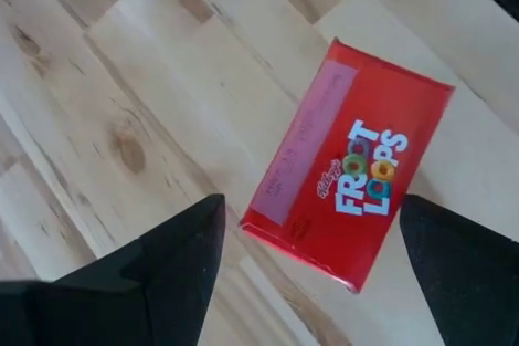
what correction lines the end effector up with the red cereal box at (326, 202)? horizontal and vertical
Reply in plain English.
=> 0.2 cm right and 0.4 cm up to line up with the red cereal box at (326, 202).
depth from camera for the red cereal box at (326, 202)
Tell me briefly.
=> Roughly 10.8 cm from the viewpoint.
